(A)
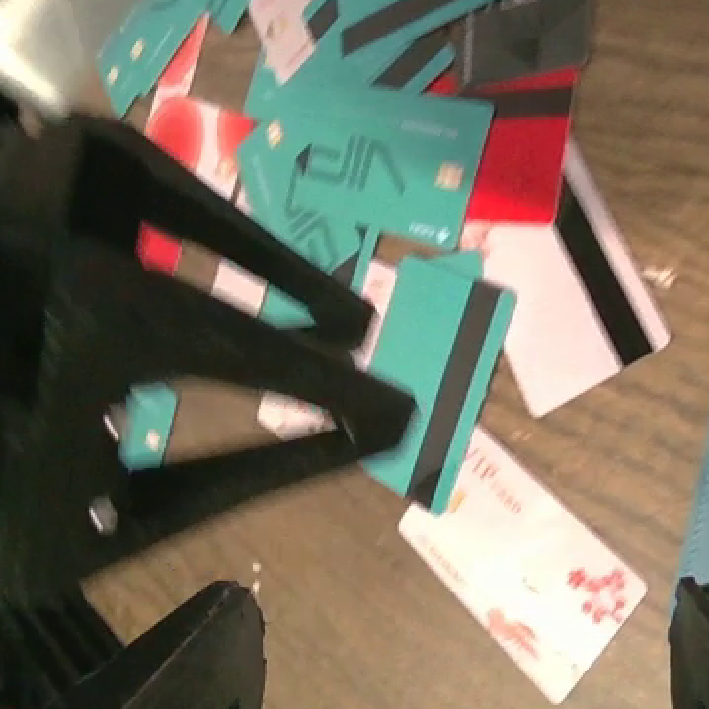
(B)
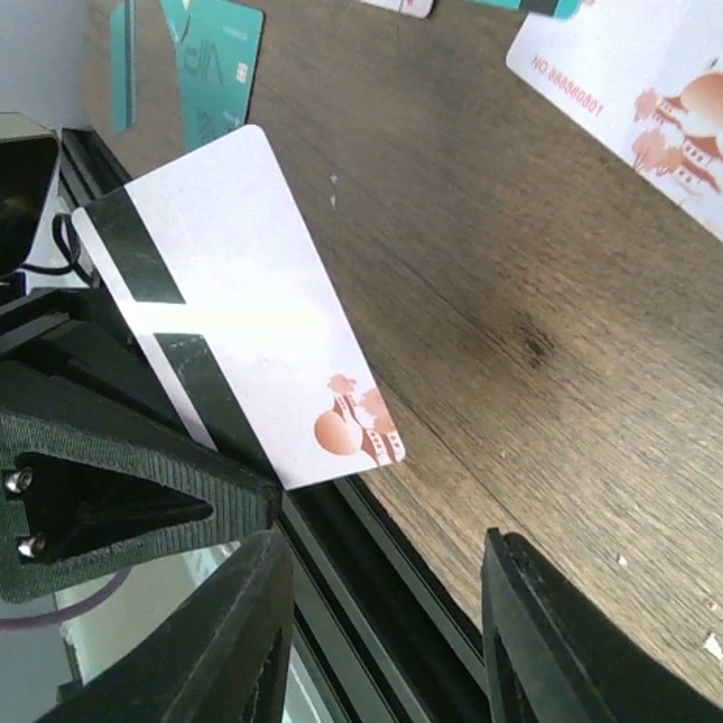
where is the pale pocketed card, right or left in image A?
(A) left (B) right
B
